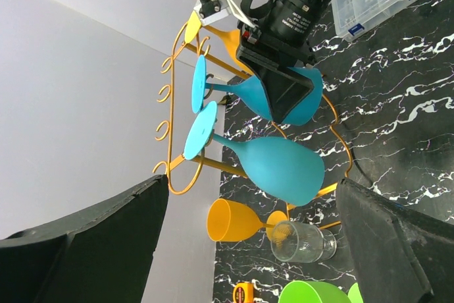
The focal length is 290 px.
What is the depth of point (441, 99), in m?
0.457
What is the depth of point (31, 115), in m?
0.641
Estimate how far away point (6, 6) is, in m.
0.663
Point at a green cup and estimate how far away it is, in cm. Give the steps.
Location: (302, 291)
Opposite edges: (282, 291), (342, 291)
Span in the image = 342 − 282 = 60 px
Physical span ≈ 8.2 cm
Distance = focal length × physical span / span in the image = 290 × 8.2 / 60 = 39.6 cm
